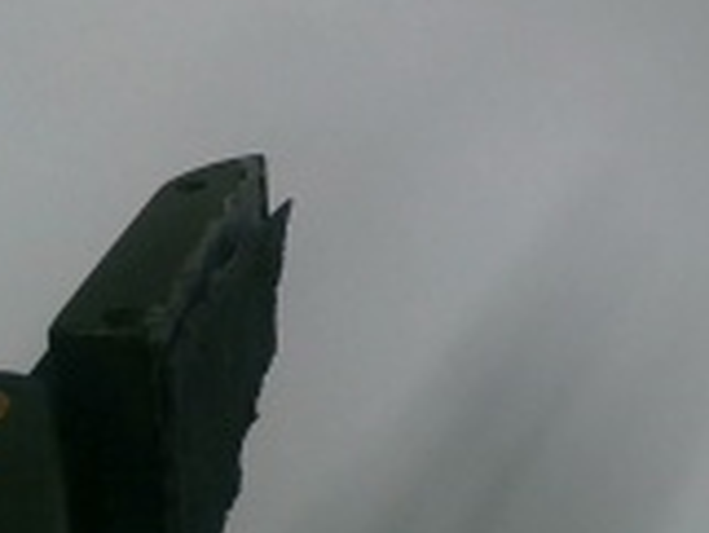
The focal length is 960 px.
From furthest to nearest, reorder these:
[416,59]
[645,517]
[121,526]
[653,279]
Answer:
[416,59]
[653,279]
[645,517]
[121,526]

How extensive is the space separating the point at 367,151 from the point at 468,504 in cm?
7.4

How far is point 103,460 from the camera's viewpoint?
0.242 ft

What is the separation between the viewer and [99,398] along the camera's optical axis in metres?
0.07

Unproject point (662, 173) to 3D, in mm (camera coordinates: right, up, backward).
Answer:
(67, 20, -201)

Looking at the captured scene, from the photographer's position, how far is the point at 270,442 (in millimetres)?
172

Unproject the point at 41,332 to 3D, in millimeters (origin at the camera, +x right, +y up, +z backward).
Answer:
(-56, -11, -180)

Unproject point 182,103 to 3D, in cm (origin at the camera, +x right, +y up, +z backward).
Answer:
(-3.6, 3.5, -20.5)

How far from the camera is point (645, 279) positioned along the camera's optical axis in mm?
189

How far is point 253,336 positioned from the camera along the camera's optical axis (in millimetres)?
97

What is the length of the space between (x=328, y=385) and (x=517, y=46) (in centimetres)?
9.2

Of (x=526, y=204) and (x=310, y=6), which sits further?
(x=310, y=6)

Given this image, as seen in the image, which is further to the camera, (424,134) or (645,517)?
(424,134)

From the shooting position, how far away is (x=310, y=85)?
20.8 centimetres

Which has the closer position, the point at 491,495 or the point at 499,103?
the point at 491,495

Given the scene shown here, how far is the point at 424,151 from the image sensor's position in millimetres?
201

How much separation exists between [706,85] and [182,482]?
176 millimetres

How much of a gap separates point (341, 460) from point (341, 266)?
1.48 inches

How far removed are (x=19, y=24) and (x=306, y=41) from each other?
62mm

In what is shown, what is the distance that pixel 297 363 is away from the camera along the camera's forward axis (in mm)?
179

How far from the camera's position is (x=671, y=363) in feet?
0.59

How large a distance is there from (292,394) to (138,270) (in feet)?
0.33

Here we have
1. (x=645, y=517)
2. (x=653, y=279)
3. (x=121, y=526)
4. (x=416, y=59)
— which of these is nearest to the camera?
(x=121, y=526)
